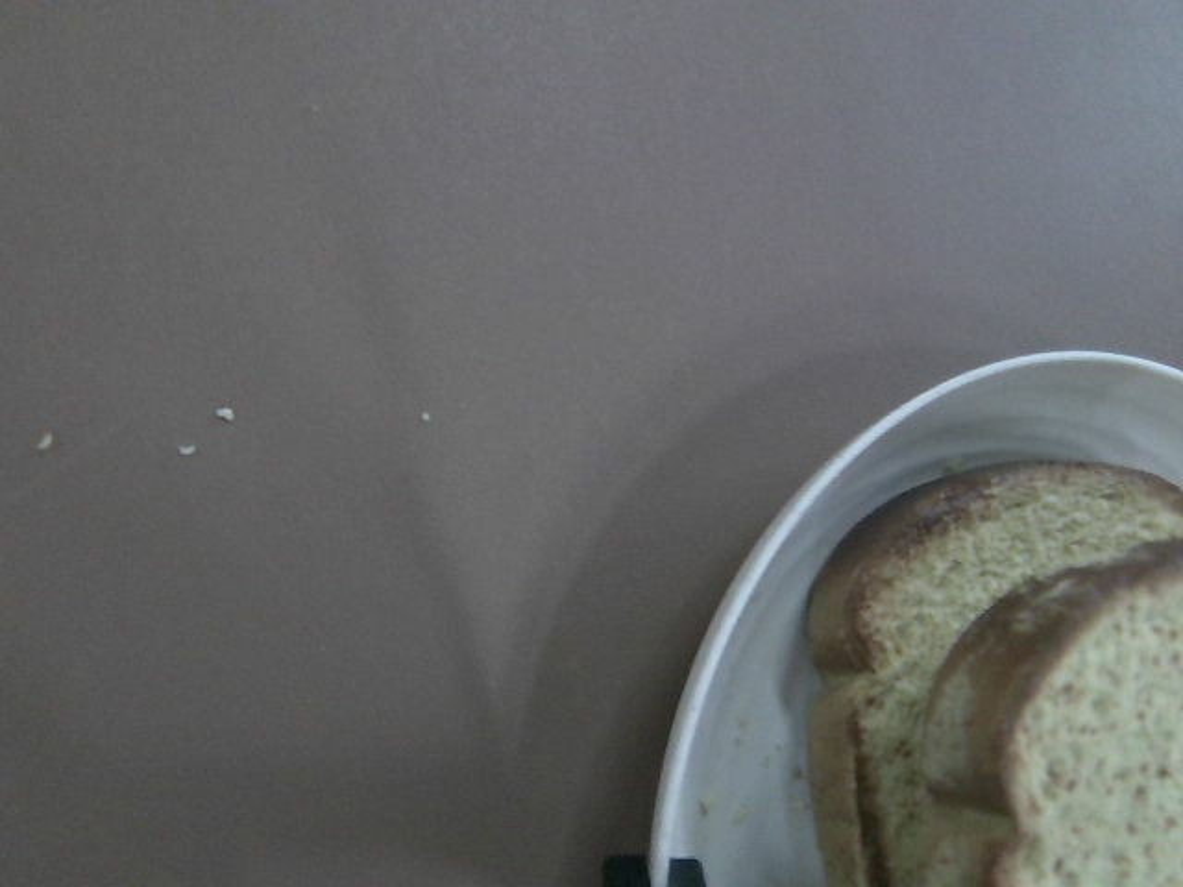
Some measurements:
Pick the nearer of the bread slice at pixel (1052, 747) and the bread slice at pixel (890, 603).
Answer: bread slice at pixel (1052, 747)
